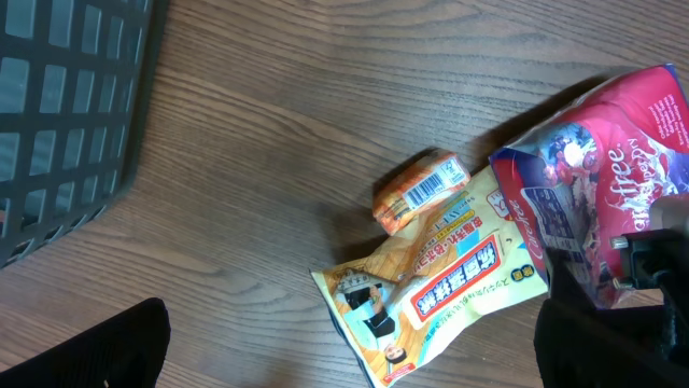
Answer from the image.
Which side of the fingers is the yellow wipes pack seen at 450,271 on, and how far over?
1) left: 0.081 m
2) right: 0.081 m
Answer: 2
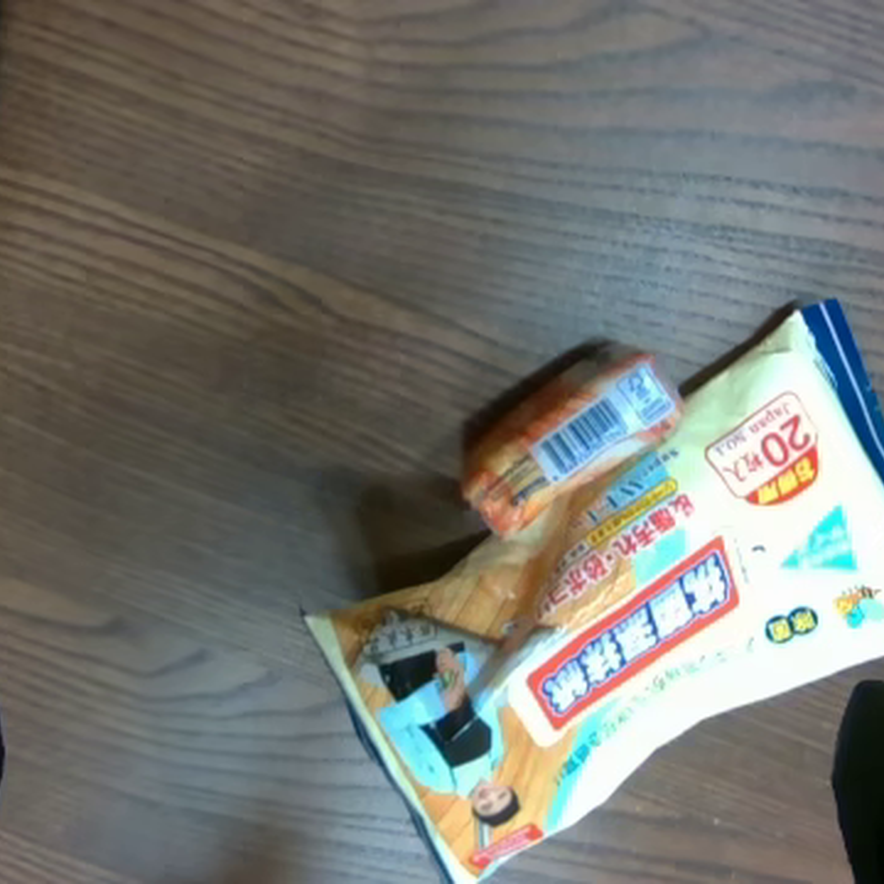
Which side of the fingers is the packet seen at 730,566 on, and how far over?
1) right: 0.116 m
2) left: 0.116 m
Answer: 1
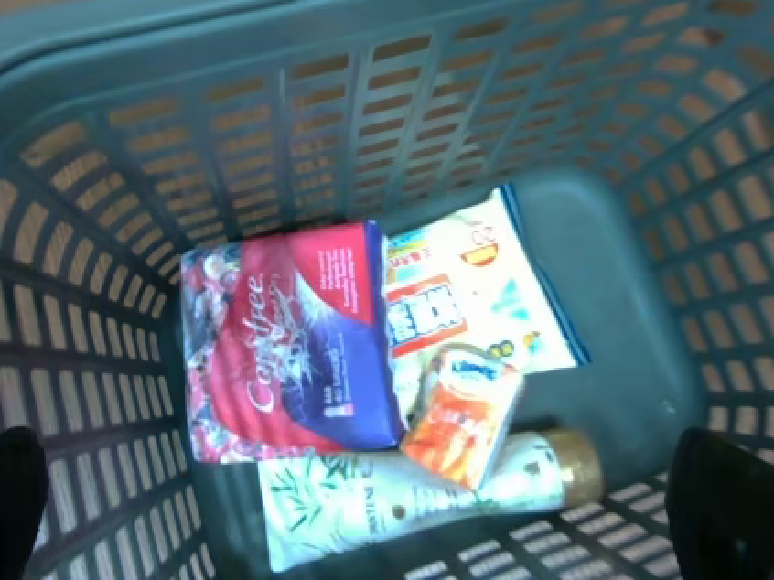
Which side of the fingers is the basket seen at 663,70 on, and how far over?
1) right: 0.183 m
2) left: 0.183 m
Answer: 1
